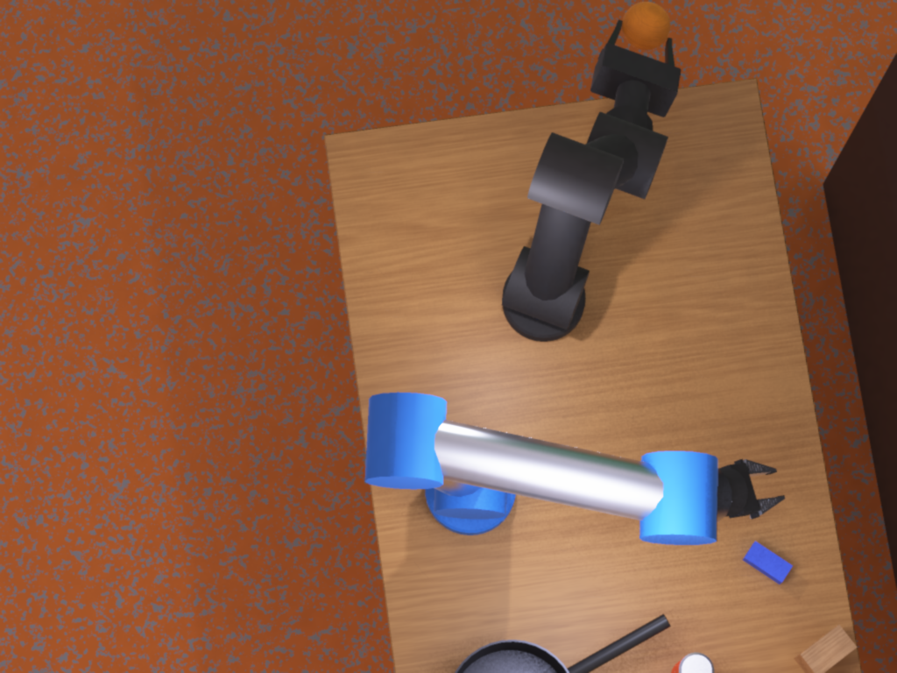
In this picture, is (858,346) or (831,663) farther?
(858,346)

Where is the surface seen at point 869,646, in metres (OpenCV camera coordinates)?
(0.792, 0.582, 4.295)

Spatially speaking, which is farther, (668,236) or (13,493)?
(13,493)

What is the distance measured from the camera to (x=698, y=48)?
4.56 metres

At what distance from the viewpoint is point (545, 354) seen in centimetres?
365.3

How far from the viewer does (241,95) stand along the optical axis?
453.5cm

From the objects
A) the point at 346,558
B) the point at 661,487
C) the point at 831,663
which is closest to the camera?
the point at 661,487

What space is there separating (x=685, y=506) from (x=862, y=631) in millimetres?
1236

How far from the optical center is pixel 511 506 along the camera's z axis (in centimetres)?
356.6

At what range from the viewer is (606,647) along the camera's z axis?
342.8cm

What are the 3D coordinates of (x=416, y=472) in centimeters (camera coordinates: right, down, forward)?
(-4.4, 18.7, 313.9)

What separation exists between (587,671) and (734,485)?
378 millimetres

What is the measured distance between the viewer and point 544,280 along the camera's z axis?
3480 millimetres

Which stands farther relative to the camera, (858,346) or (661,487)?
(858,346)

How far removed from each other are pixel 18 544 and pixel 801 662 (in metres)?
1.59

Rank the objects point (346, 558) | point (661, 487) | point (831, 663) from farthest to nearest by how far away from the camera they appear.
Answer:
point (346, 558)
point (831, 663)
point (661, 487)

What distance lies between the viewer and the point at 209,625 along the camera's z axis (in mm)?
4302

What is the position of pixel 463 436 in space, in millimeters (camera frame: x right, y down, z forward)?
(21, 139, 3176)

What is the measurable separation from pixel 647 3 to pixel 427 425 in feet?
2.87

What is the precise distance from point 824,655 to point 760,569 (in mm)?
169

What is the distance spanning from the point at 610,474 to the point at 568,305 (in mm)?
413

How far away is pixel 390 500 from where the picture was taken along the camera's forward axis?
3.60m

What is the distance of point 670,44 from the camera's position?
3631 mm
